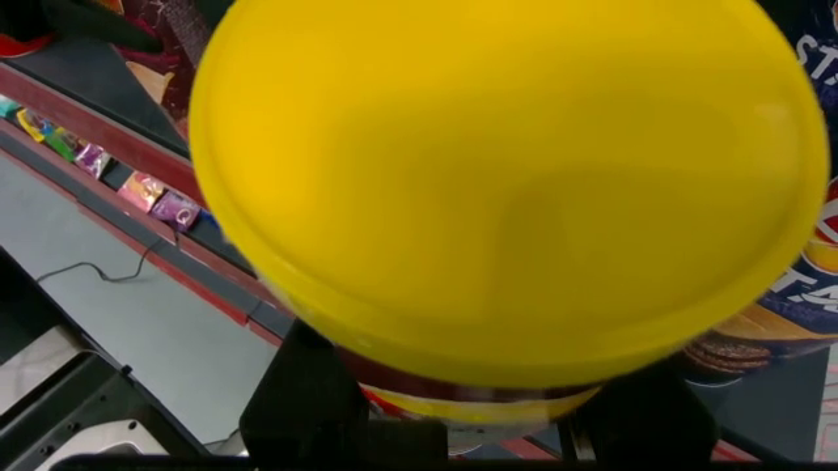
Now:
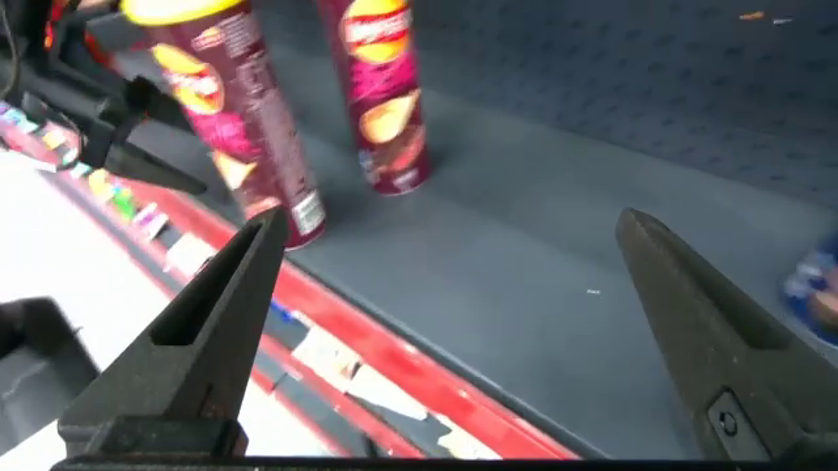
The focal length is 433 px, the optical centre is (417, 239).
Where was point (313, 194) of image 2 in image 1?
hidden
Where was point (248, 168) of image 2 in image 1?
[165, 76]
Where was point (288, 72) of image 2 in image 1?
out of view
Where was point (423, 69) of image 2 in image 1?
out of view
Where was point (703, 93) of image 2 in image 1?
out of view
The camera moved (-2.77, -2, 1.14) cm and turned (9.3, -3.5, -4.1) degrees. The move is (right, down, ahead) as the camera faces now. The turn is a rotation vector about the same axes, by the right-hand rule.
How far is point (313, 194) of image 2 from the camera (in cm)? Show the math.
Match in image 1: hidden, so can't triangulate
Depth by eye ≈ 35.7 cm
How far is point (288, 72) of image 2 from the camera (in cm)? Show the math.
Match in image 1: out of view, so can't triangulate
Depth by eye ≈ 62.0 cm
